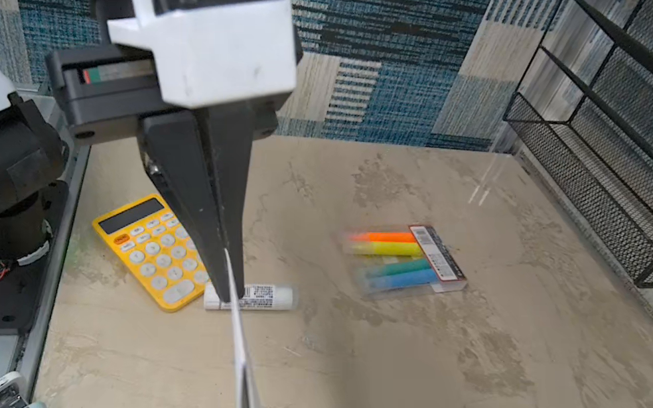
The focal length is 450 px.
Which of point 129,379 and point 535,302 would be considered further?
point 535,302

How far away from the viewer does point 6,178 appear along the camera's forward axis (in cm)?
34.0

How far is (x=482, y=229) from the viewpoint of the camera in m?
0.664

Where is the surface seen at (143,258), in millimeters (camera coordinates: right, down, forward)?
(-192, 54, 447)

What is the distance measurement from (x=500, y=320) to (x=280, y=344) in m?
0.268

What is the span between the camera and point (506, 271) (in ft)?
1.993

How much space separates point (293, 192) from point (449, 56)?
364mm

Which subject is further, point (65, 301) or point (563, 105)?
point (563, 105)

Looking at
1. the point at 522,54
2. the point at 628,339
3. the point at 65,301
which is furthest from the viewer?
the point at 522,54

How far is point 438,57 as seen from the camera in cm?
78.1

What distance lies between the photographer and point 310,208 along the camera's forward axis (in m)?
0.599

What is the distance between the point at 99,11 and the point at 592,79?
754mm

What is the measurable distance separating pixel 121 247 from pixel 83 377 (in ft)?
0.439

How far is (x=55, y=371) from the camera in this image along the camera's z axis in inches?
13.89

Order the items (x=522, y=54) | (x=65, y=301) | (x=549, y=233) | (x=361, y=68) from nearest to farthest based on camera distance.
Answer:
(x=65, y=301)
(x=549, y=233)
(x=361, y=68)
(x=522, y=54)

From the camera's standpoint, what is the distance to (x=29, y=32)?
0.602 meters

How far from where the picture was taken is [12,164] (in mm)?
345

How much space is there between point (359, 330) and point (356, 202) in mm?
207

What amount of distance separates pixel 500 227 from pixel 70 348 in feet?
1.885

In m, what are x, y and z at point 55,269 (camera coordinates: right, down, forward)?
(-0.277, 0.063, 0.427)

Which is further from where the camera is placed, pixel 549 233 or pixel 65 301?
pixel 549 233

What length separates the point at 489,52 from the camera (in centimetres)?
79.7

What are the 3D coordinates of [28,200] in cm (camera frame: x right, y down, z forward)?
(-28.0, -0.3, 39.5)
